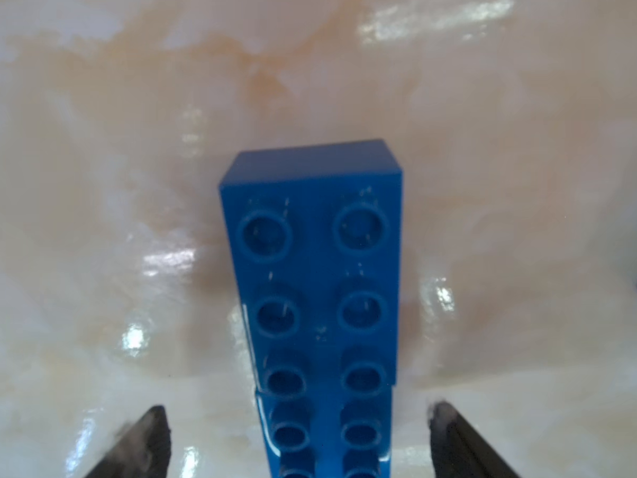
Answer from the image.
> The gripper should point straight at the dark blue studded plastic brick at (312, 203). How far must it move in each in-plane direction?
right: 0.3 cm, then up: 6.3 cm
